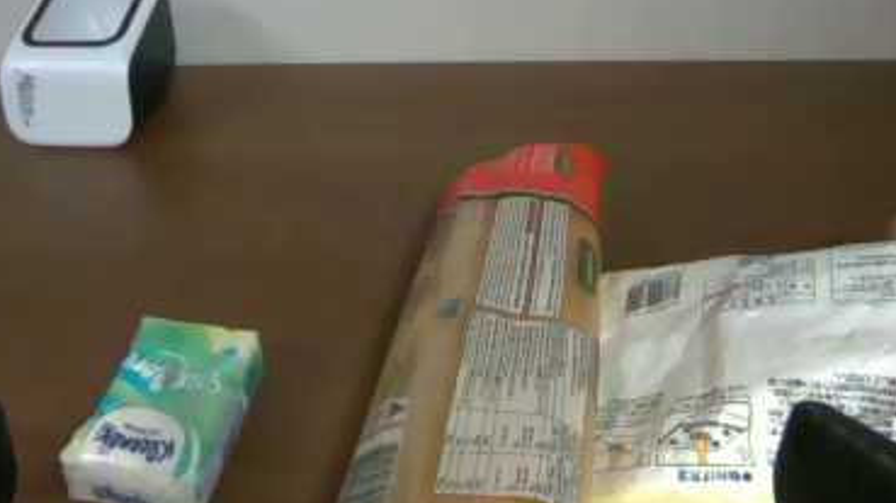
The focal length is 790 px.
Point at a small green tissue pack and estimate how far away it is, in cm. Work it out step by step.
Location: (142, 458)
Edge pixels: (107, 391), (229, 444)
Span in the image = sqrt((229 - 107)^2 + (444 - 391)^2) = 133 px
Physical span ≈ 5.0 cm
Depth = focal length * physical span / span in the image = 790 * 5.0 / 133 = 29.7 cm
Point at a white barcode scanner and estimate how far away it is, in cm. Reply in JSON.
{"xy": [88, 66], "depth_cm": 50.0}
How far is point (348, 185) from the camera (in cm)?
47.1
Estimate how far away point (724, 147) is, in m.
0.49
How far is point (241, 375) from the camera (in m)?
0.31
